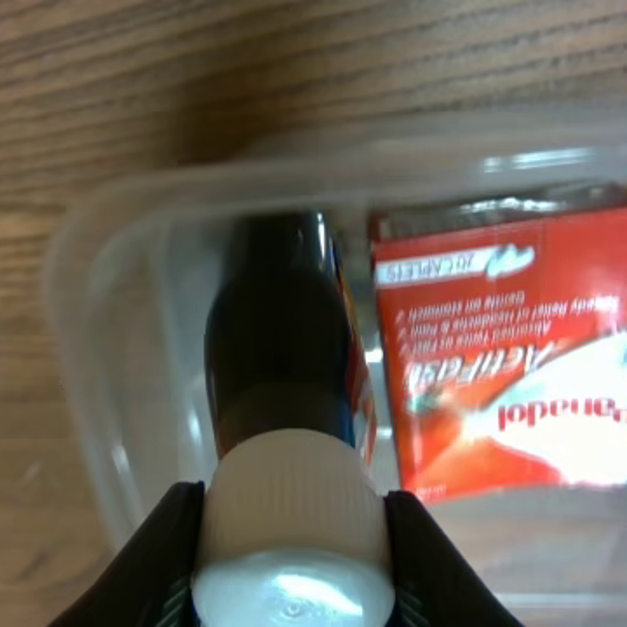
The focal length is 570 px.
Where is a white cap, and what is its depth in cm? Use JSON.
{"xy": [295, 539], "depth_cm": 7.2}
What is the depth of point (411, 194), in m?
0.161
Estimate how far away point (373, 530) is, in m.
0.077
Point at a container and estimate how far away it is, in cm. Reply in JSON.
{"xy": [589, 558], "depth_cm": 23.2}
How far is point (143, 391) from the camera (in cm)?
21.5
